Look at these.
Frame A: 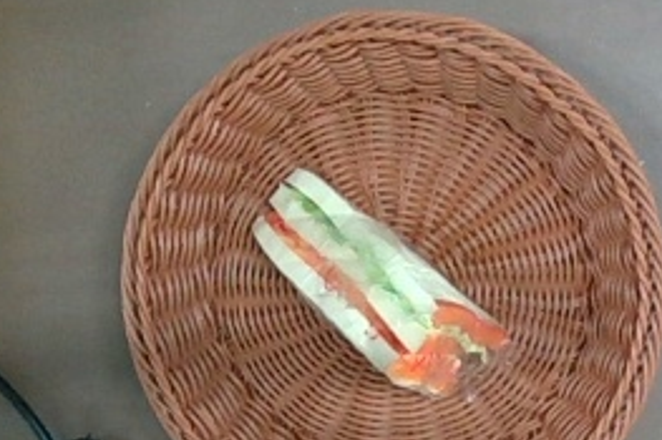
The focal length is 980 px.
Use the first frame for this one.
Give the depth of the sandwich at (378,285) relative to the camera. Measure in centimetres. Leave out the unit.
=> 46.5
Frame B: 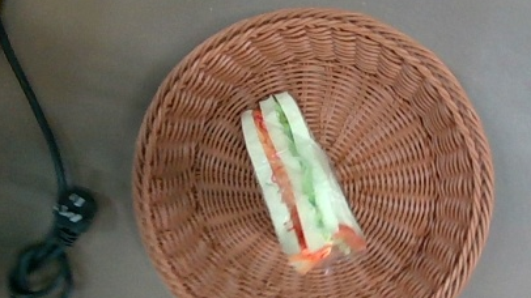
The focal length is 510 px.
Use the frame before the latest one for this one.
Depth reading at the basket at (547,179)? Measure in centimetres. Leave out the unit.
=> 54.5
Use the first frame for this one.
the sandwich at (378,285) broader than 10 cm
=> No.
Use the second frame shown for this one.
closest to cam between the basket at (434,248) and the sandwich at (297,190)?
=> sandwich
